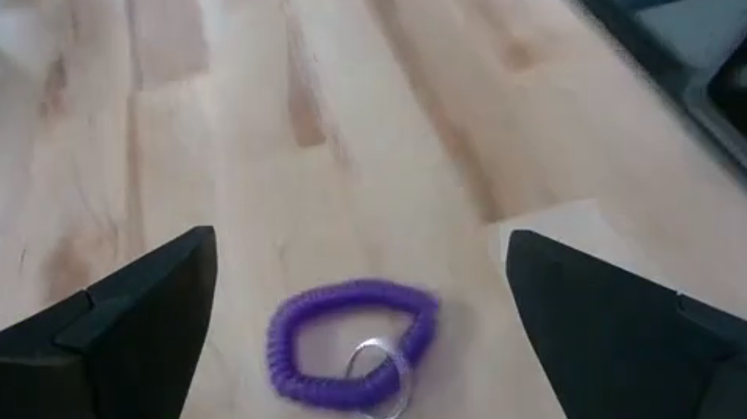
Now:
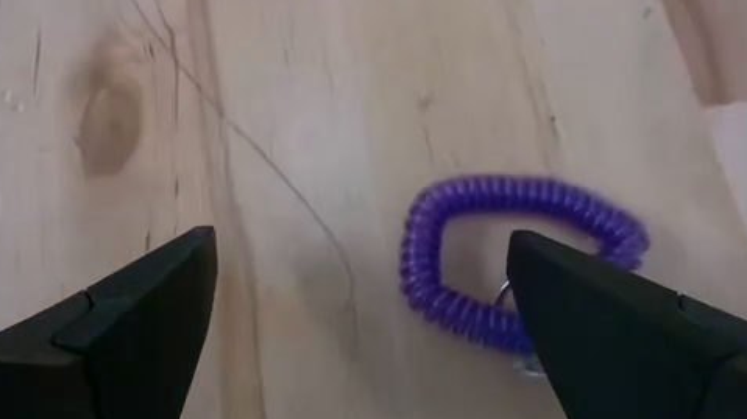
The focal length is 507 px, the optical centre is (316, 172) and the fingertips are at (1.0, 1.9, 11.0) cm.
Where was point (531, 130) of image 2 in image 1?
[360, 257]
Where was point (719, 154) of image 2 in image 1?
[493, 256]
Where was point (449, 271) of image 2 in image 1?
[306, 363]
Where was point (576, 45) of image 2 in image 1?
[391, 197]
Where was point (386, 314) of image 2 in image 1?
[260, 404]
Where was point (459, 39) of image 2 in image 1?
[308, 204]
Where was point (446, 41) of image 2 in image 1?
[299, 206]
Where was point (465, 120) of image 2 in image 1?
[313, 255]
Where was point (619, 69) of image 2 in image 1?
[422, 208]
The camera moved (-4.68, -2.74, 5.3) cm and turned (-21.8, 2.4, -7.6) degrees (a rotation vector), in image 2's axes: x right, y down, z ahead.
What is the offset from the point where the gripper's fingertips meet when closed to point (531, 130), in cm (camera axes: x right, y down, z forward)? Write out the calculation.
In image 1: (360, 257)
Lens distortion: small
With the camera's turn undone = (360, 257) rotated by (21.8, -2.4, 7.6) degrees = (340, 66)
Parallax in x = 340 - 531 = -191 px
Pixels from centre = 340 - 316 = 24 px
Depth = (focal length * move right - pixels from centre * move ahead) / parallax = (507 * (-4.68) - 24 * 5.3) / (-191) = (-2372.76 - 127.2) / (-191) = -2499.96 / (-191) = 13.1 cm
Right of the camera = (x - centre x) * depth / focal length = (531 - 316) * 13.1 / 507 = 5.6 cm
Down from the camera = (y - centre y) * depth / focal length = (130 - 172) * 13.1 / 507 = -1.1 cm
From the fingertips = (right, down, depth) - fingertips = (5.6, -1.1, 13.1) - (1.0, 1.9, 11.0) = (4.6, -3.0, 2.1) cm
Between the fingers? no
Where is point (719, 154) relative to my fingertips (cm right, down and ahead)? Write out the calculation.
In image 1: (493, 256)
Lens distortion: small
With the camera's turn undone = (493, 256) rotated by (21.8, -2.4, 7.6) degrees = (470, 83)
Parallax in x = 470 - 719 = -249 px
Pixels from centre = 470 - 316 = 154 px
Depth = (focal length * move right - pixels from centre * move ahead) / parallax = (507 * (-4.68) - 154 * 5.3) / (-249) = (-2372.76 - 816.2) / (-249) = -3188.96 / (-249) = 12.8 cm
Right of the camera = (x - centre x) * depth / focal length = (719 - 316) * 12.8 / 507 = 10.2 cm
Down from the camera = (y - centre y) * depth / focal length = (154 - 172) * 12.8 / 507 = -0.5 cm
From the fingertips = (right, down, depth) - fingertips = (10.2, -0.5, 12.8) - (1.0, 1.9, 11.0) = (9.2, -2.4, 1.8) cm
Between the fingers? no
